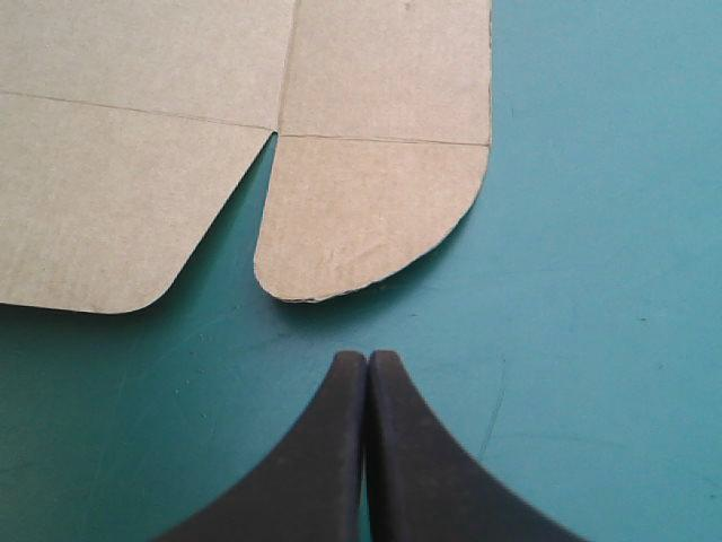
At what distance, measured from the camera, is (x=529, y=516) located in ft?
0.211

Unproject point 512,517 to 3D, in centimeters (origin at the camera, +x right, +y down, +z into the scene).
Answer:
(1.7, 3.1, 6.4)

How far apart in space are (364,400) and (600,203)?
0.151m

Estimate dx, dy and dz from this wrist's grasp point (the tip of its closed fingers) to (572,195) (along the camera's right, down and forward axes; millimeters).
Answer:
(80, -51, 91)

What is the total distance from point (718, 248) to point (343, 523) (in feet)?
0.619

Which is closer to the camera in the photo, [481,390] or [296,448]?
[296,448]

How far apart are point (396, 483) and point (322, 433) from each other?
1.7 cm

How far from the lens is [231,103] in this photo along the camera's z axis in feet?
0.761

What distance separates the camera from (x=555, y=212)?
211 millimetres

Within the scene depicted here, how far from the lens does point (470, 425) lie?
18.2cm

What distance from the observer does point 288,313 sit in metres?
0.205

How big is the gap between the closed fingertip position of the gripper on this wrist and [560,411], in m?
0.090

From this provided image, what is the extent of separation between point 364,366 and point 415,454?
0.101 feet

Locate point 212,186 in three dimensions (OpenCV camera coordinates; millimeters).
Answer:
(-58, -23, 218)

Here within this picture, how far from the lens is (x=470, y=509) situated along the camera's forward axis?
66mm

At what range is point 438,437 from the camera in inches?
3.33

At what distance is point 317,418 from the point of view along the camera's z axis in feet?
0.293

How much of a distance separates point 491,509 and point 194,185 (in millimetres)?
181

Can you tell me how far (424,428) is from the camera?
8.7 centimetres

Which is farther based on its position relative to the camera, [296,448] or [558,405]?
[558,405]

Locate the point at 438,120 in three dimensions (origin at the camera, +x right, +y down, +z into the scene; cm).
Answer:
(3.1, -4.9, 22.2)

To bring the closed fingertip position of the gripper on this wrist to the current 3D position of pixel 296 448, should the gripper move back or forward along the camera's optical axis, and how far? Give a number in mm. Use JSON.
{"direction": "back", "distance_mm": 42}

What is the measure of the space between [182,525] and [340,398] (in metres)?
0.039
